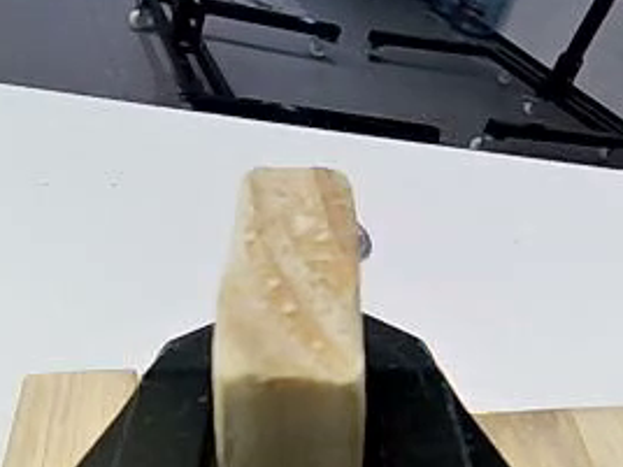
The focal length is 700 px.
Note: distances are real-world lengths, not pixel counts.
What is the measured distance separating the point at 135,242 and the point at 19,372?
3.89 inches

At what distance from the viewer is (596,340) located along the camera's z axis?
15.14 inches

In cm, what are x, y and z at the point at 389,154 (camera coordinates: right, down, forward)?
(5.6, -5.6, 51.1)

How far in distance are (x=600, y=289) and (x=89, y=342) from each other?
12.32 inches

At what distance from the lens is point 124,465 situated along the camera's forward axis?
6.4 centimetres

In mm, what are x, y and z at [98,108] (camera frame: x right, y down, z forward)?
(-129, -76, 434)

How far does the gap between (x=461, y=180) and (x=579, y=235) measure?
90 millimetres

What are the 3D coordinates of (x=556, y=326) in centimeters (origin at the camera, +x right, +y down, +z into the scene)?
(13.4, 5.1, 38.4)

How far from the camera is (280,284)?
70mm

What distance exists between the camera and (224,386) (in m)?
0.06

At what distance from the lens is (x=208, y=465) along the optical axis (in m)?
0.07

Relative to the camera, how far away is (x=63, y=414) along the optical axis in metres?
0.21

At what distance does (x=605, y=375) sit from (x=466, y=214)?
0.478 feet

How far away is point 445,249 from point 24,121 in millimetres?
249

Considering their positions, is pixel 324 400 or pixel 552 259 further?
pixel 552 259

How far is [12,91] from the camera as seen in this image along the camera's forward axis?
417mm

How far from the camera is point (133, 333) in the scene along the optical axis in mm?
284

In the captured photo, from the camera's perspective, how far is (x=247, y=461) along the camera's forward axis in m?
0.06

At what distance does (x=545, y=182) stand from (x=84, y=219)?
368mm
